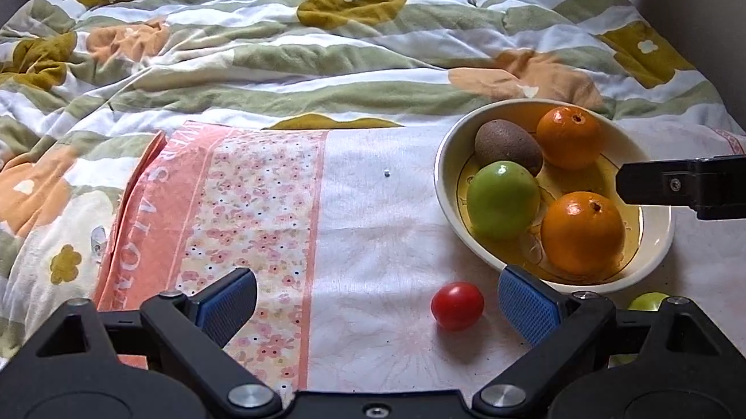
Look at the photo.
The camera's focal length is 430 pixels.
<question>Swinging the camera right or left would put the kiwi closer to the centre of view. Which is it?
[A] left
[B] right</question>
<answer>[B]</answer>
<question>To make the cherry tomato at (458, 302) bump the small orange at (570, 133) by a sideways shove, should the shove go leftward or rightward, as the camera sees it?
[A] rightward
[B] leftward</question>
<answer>[A]</answer>
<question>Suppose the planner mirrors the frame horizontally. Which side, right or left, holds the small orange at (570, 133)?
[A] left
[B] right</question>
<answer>[A]</answer>
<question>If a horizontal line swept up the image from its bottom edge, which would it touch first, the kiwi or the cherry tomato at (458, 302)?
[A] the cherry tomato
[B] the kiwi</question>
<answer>[A]</answer>
